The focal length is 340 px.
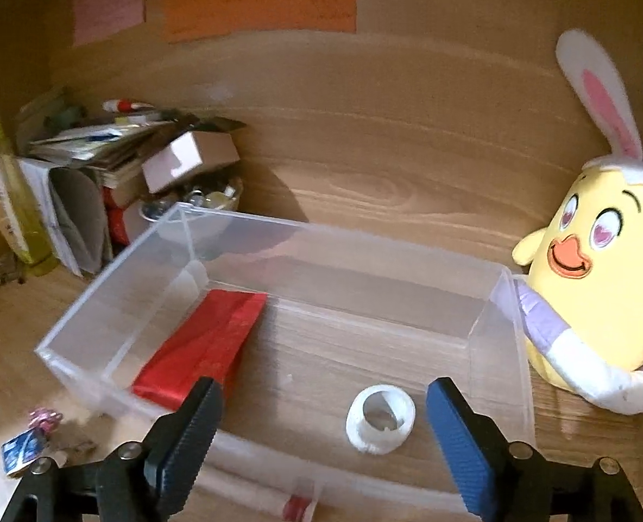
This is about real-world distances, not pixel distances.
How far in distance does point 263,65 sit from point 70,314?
0.874ft

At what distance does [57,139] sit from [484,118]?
1.408 ft

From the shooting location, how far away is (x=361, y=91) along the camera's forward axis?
0.270 m

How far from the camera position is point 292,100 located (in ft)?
0.964

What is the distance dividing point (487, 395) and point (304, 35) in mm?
317

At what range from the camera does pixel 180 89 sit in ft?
1.033

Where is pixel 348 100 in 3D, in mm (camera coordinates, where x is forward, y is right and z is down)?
(279, 24, -146)

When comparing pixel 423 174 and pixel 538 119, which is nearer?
pixel 538 119

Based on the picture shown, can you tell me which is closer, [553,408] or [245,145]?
[553,408]

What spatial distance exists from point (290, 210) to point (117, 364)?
23.6cm

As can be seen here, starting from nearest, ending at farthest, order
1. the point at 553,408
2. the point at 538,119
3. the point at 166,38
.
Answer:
the point at 553,408 → the point at 538,119 → the point at 166,38

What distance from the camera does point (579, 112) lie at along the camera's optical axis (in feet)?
0.665

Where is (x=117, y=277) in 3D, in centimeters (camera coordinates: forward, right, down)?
(19.5, -13.6, 0.8)

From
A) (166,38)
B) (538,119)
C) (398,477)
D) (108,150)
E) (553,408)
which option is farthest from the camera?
(166,38)

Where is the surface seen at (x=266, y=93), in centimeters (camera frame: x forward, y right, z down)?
(29.6, -5.3, -16.5)

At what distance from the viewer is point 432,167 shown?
289 mm

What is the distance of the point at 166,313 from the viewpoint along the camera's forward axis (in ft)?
0.822

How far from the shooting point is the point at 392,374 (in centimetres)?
22.5

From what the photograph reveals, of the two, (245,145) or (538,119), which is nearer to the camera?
(538,119)

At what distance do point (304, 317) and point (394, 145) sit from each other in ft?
0.568

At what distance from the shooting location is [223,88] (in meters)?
0.304

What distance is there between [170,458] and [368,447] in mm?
137

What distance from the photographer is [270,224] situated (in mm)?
240
